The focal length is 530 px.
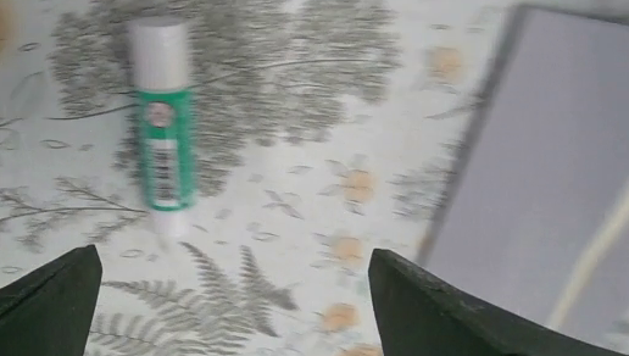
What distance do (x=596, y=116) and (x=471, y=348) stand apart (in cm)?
20.7

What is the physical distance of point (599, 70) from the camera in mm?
250

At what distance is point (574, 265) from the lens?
0.306 meters

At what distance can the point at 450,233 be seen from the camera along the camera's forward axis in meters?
0.269

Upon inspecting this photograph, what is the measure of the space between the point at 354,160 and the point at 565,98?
0.100 metres

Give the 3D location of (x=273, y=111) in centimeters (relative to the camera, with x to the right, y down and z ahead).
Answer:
(-1.7, -2.7, 21.1)

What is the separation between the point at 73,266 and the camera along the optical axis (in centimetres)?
12.0

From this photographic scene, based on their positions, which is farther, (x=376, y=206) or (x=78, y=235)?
(x=376, y=206)

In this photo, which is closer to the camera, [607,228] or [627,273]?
[607,228]

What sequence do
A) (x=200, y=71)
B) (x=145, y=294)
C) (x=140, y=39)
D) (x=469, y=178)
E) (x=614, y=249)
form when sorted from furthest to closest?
(x=614, y=249) → (x=469, y=178) → (x=145, y=294) → (x=200, y=71) → (x=140, y=39)

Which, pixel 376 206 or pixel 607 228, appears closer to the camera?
pixel 376 206

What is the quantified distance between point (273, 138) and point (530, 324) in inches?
5.47

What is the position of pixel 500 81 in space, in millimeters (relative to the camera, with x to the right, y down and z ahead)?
(78, -41, 238)

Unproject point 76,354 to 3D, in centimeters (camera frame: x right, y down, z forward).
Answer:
(-6.0, 4.4, 12.3)

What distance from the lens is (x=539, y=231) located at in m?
0.285

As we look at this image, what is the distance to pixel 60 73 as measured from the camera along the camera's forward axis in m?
0.179

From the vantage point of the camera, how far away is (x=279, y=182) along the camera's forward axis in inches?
8.94

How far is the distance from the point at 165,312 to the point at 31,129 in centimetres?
10.6

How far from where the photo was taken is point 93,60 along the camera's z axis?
180 millimetres

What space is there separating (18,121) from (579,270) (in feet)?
0.960

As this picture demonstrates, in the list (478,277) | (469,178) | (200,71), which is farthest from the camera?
(478,277)

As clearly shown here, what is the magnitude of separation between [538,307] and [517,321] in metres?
0.237

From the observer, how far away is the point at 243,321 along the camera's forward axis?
257 millimetres
